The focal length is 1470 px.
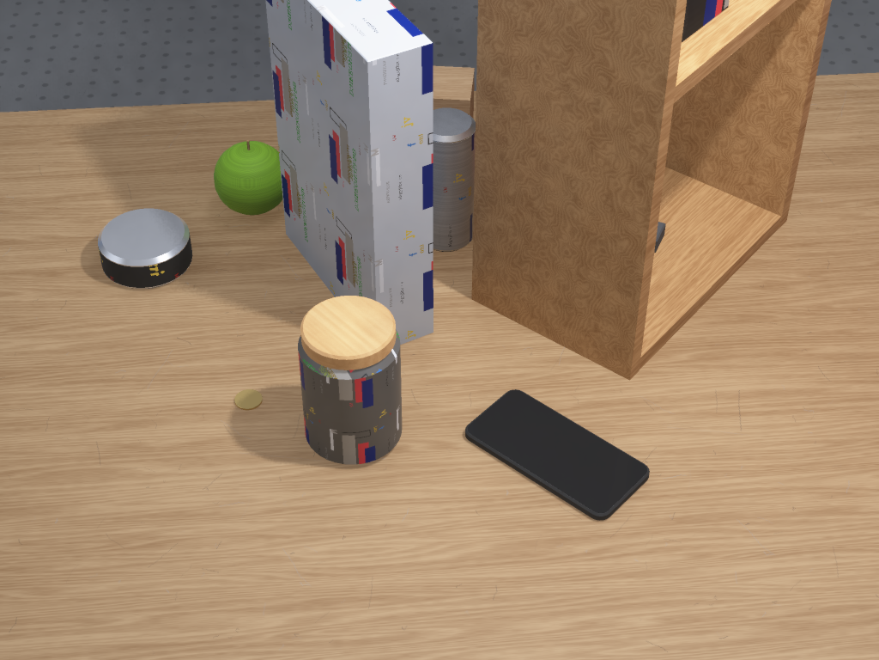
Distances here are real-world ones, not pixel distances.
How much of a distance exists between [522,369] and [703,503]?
0.206m

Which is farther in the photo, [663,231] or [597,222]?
[663,231]

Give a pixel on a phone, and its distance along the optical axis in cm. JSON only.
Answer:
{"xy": [558, 454], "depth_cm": 120.6}

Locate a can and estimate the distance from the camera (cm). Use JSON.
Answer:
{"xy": [145, 248], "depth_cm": 135.8}

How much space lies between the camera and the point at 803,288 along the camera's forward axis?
4.504 ft

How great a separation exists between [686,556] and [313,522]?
292mm

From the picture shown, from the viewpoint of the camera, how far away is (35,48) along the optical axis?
114.96 inches

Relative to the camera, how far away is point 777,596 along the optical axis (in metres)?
1.110

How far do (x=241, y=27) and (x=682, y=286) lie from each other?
183.4 cm

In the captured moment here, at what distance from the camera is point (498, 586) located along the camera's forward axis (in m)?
1.116

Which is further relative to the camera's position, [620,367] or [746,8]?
[620,367]

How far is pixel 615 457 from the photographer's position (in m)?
1.203

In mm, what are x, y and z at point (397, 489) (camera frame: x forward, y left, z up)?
(1188, 34, -128)

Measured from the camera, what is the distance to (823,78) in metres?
1.636

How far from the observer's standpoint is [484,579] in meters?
1.121

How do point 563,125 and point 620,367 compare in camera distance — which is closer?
point 563,125

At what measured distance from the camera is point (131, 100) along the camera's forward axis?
278.4 centimetres

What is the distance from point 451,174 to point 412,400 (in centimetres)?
22.1

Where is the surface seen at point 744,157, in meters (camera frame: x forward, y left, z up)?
(1.418, -0.294, 0.166)
